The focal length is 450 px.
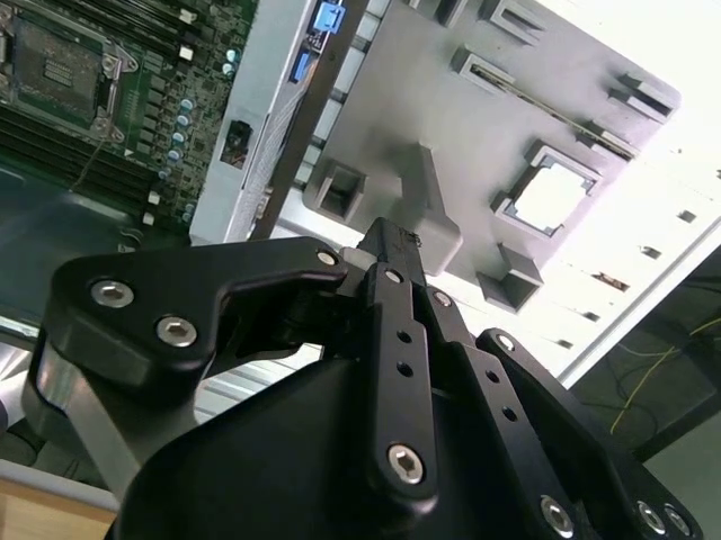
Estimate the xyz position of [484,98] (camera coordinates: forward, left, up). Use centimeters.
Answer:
(32.5, -9.2, 12.4)

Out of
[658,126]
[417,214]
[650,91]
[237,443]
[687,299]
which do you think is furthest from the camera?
[687,299]

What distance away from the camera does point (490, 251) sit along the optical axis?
1.284ft

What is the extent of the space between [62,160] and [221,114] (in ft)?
0.451

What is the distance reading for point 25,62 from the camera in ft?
1.015

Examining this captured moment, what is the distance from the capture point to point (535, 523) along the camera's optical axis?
2.44 inches

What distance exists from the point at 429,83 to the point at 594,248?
0.207 metres

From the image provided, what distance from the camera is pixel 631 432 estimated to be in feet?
5.596

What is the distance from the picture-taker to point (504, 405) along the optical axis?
85 mm

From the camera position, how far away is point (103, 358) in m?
0.067

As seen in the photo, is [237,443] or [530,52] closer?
[237,443]

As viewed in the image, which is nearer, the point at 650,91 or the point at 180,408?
the point at 180,408

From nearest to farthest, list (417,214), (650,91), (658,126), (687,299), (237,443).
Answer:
(237,443), (417,214), (650,91), (658,126), (687,299)

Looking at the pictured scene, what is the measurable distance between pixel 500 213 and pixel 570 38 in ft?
0.426

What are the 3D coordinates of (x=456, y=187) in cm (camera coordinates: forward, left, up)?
(36.1, -7.9, 6.5)

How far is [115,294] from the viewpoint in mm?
72

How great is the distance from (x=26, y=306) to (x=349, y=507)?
0.275 meters

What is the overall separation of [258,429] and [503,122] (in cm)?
32.2

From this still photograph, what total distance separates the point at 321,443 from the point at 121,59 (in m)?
0.334

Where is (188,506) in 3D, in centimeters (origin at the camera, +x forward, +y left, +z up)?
(5.2, 2.0, -2.8)

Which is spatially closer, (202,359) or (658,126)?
(202,359)

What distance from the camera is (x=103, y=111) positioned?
0.327 meters

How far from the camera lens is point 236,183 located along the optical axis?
19.4 cm
